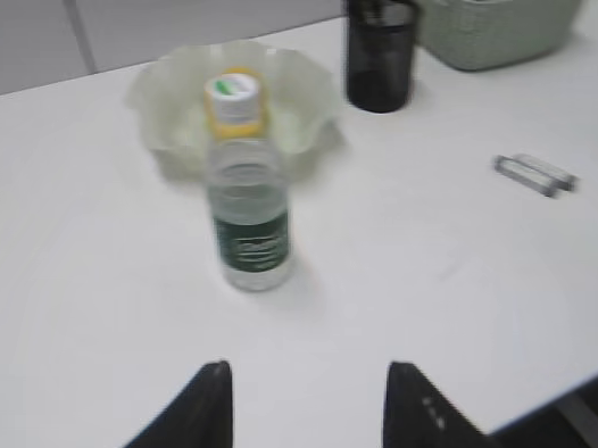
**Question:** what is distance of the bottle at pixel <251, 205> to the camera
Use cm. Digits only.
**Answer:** 37.9

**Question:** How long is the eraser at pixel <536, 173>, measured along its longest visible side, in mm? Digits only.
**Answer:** 75

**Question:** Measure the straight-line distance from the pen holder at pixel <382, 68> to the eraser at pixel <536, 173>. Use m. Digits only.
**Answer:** 0.188

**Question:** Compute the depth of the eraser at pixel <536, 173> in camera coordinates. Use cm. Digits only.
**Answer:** 54.5

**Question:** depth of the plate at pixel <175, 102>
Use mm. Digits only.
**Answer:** 593

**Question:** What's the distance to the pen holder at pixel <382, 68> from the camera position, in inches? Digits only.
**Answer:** 23.2

